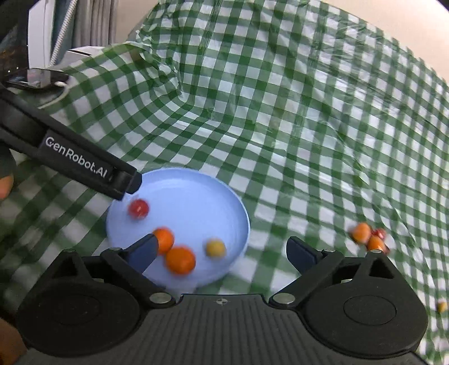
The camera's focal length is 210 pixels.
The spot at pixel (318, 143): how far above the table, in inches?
1.4 inches.
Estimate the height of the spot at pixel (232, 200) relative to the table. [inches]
0.6 inches.
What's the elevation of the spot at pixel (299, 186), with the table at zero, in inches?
0.0 inches.
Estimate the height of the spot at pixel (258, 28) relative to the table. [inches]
10.4 inches.
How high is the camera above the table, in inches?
10.2 inches.
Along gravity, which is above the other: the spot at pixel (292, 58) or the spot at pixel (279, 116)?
The spot at pixel (292, 58).
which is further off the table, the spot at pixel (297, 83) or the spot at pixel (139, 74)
The spot at pixel (297, 83).
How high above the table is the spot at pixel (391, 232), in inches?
0.0 inches.
